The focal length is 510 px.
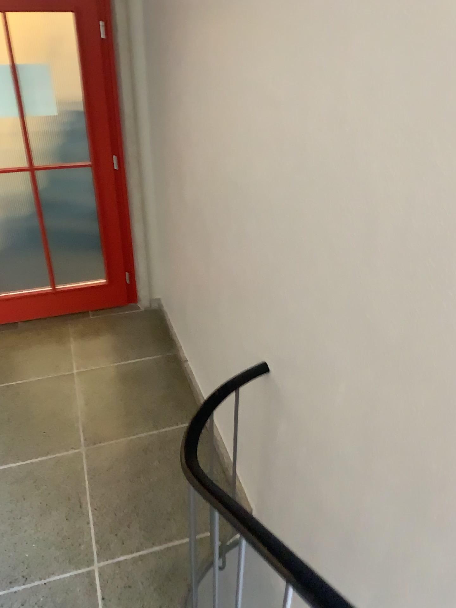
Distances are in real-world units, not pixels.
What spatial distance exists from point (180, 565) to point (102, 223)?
2275mm

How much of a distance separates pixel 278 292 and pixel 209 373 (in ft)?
3.67

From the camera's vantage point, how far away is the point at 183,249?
2.85m

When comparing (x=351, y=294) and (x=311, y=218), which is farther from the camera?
(x=311, y=218)

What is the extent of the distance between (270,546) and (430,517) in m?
0.95

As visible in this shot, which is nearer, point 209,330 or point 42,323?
point 209,330

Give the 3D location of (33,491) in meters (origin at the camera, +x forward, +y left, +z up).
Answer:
(2.42, 0.93, -0.90)

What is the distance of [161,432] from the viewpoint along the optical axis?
2.76 m

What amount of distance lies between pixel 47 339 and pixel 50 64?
176 centimetres

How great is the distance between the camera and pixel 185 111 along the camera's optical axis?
238 centimetres

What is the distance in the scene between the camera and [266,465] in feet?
6.45

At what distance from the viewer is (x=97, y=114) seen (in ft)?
10.4

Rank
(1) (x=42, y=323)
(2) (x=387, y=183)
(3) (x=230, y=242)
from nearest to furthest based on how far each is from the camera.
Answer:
(2) (x=387, y=183)
(3) (x=230, y=242)
(1) (x=42, y=323)

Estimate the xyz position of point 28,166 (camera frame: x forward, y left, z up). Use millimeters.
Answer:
(3240, 1282, 870)

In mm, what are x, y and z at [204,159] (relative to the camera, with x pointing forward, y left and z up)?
(2184, 107, 617)

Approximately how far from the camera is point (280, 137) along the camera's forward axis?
1415 mm

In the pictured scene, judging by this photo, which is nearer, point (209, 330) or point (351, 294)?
point (351, 294)

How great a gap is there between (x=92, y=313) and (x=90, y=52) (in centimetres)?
176

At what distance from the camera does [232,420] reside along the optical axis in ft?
6.82

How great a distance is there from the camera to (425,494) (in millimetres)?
1012

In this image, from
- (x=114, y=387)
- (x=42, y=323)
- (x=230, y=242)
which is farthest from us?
(x=42, y=323)

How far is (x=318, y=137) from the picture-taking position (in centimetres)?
121

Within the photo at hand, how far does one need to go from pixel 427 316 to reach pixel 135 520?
6.06 ft
